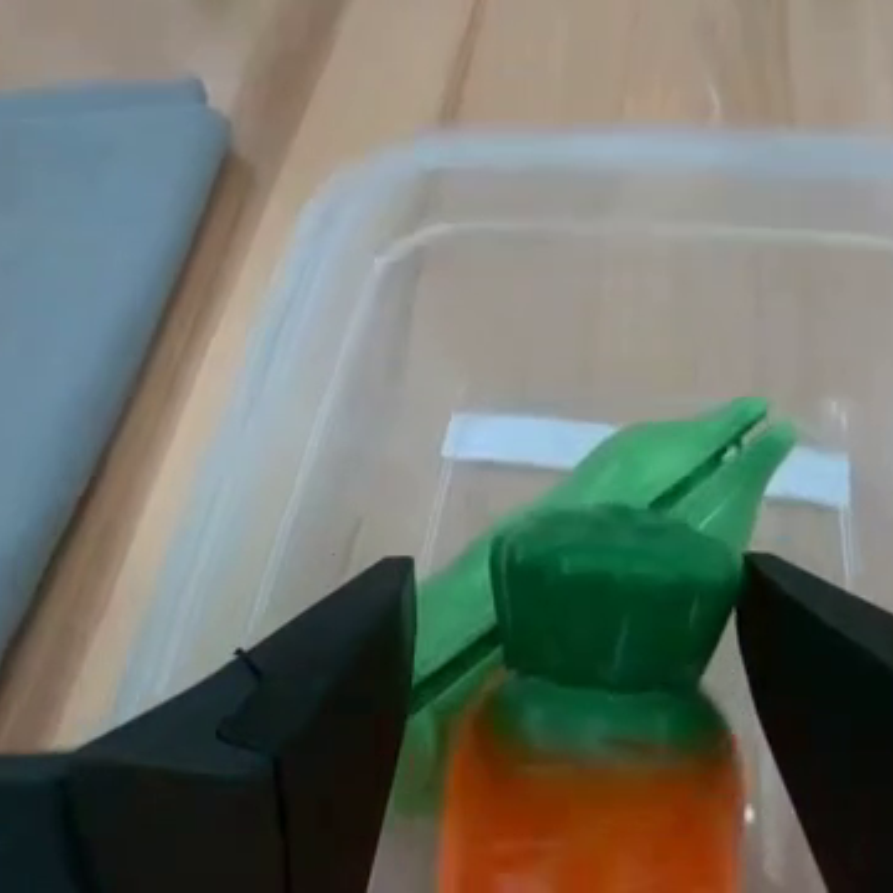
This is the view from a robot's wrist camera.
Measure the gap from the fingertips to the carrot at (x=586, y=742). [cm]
2.1 cm from the fingertips.
